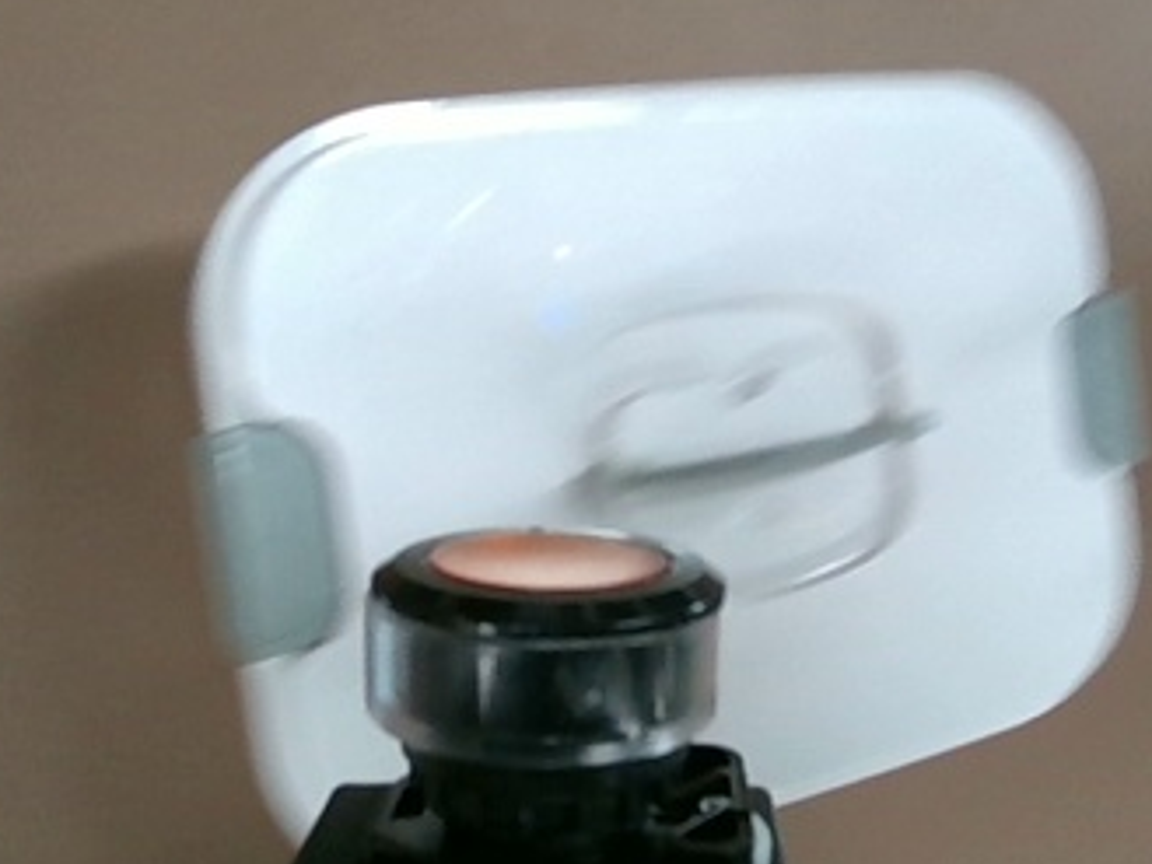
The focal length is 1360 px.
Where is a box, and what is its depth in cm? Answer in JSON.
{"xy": [660, 418], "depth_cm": 43.4}
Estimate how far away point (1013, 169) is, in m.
0.497
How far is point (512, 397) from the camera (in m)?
0.413
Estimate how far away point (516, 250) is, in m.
0.413
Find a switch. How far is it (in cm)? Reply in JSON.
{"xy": [537, 680], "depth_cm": 12.6}
